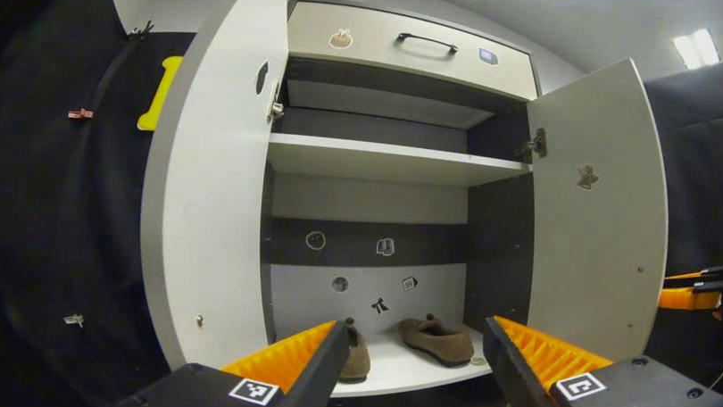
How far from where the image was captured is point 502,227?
565 mm

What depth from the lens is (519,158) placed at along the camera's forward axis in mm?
510

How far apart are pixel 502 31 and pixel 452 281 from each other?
222.7 cm

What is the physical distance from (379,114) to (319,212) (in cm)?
31.3

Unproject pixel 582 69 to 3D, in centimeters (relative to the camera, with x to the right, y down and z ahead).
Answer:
(208.0, -148.8, 184.6)

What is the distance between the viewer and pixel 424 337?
507 mm

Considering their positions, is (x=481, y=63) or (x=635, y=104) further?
(x=481, y=63)

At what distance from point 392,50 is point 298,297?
628mm

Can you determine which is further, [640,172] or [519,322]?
[519,322]

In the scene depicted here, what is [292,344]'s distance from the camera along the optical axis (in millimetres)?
117

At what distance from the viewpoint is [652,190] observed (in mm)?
216

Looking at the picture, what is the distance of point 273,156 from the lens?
496mm

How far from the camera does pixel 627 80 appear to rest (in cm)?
23.7

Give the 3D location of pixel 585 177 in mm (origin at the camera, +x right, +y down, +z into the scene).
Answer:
(340, -42, 338)

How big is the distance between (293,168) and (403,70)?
0.32 m

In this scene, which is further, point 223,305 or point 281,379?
point 223,305

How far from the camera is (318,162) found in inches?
21.16
